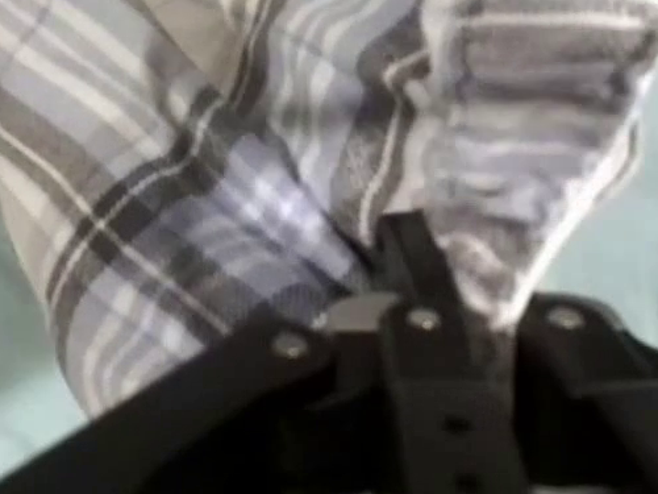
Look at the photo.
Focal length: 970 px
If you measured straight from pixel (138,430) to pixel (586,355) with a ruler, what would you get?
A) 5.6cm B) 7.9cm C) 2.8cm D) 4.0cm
A)
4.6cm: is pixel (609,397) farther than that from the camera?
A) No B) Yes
B)
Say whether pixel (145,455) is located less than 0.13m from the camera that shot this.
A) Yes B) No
A)
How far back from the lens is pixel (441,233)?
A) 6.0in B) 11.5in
A)
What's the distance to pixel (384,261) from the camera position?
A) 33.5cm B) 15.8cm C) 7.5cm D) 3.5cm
B)
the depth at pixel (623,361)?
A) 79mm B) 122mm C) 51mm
B)
